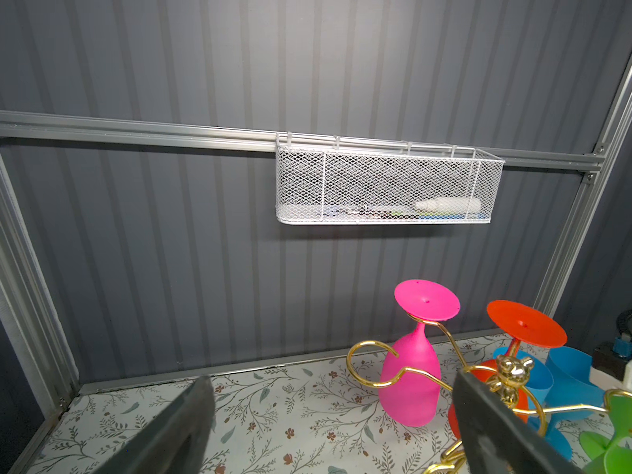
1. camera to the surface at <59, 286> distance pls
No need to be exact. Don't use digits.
fifty-one centimetres
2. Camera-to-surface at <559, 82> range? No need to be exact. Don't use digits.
fifty-three centimetres
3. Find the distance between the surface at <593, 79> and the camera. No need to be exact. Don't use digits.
fifty-four centimetres
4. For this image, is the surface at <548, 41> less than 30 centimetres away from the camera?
no
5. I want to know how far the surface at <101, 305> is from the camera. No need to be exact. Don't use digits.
fifty-four centimetres
